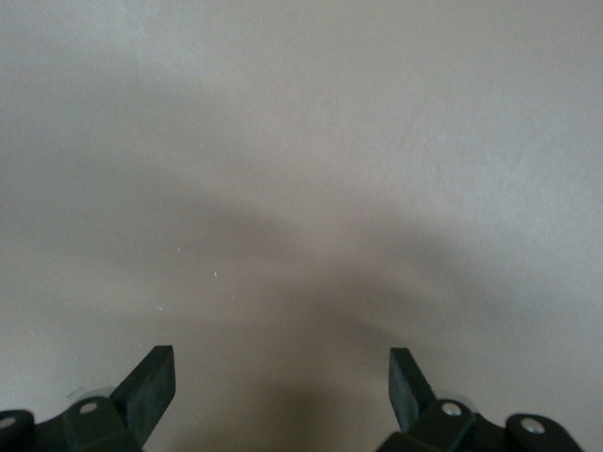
**Checking: how far is the spot at (18, 293) from my camera right now?
Options: 0.550 m | 0.310 m | 0.175 m | 0.977 m**
0.310 m

**Checking: how far is the spot at (395, 429) from my camera right now?
Options: 0.341 m | 0.192 m | 1.069 m | 0.603 m**
0.341 m

**Checking: how far is the spot at (329, 79) from my camera right now?
Options: 0.156 m | 0.055 m | 0.263 m | 0.092 m**
0.263 m

